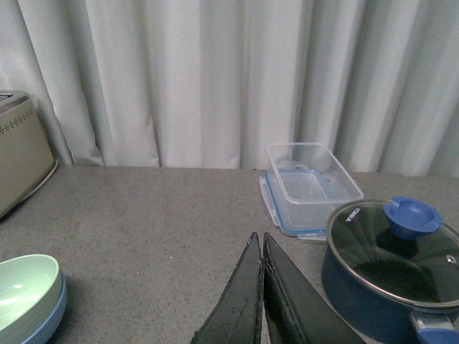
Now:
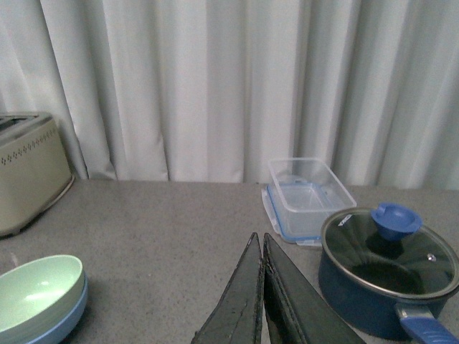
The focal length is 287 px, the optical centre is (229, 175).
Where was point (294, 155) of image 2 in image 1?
[294, 140]
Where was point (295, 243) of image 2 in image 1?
[295, 236]
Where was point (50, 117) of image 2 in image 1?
[26, 97]
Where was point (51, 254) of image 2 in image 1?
[31, 249]
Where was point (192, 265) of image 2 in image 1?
[184, 261]
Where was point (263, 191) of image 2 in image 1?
[261, 178]
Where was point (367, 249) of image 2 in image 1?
[377, 247]
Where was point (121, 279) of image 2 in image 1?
[106, 278]
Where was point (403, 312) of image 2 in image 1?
[419, 321]
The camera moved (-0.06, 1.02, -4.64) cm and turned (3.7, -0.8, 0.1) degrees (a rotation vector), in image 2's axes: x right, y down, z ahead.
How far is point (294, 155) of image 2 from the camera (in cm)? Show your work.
Match in image 1: (294, 140)
Lens distortion: small
Without the rotation = (294, 140) rotated by (-3.7, 0.8, -0.1) degrees = (298, 158)
Disparity in x = 298 - 294 = 4 px, too small to triangulate
Depth ≈ 70.1 cm
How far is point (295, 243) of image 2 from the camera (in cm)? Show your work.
Match in image 1: (295, 236)
Lens distortion: small
Without the rotation = (295, 236) rotated by (-3.7, 0.8, -0.1) degrees = (300, 256)
Disparity in y = 256 - 243 = 13 px
Pixels from centre = 256 - 175 = 81 px
Depth = (focal length × move down - pixels from centre × move ahead) / disparity = (287 × 1.02 - 81 × (-4.64)) / 13 = (292.74 - (-375.84)) / 13 = 668.58 / 13 = 51.4 cm
